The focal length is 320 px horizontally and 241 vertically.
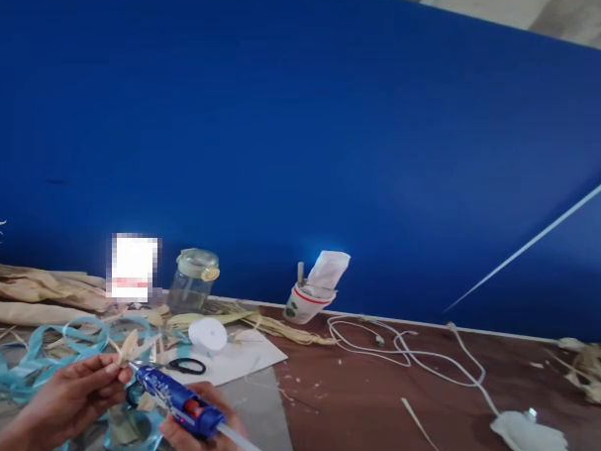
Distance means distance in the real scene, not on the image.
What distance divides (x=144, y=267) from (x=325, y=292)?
12.46 inches

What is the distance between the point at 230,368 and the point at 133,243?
0.302 metres

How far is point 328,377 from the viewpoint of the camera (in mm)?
491

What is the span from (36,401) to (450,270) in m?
0.708

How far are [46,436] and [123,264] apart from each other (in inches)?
12.75

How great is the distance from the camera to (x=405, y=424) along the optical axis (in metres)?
0.456

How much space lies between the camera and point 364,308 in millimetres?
704

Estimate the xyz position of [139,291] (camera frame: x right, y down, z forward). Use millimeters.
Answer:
(-263, 145, 466)

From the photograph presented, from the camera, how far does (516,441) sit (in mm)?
489

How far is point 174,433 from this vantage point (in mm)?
223

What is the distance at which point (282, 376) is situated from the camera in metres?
0.453

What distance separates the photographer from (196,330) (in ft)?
1.425

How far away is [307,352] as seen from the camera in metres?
0.528

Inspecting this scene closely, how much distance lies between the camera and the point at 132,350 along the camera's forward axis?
281 mm

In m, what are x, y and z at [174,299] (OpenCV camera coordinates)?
(-0.211, 0.169, 0.496)

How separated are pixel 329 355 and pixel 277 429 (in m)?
0.201

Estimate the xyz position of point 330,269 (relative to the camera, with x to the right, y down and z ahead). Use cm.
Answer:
(4.7, 9.9, 56.0)

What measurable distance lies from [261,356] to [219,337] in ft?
0.258
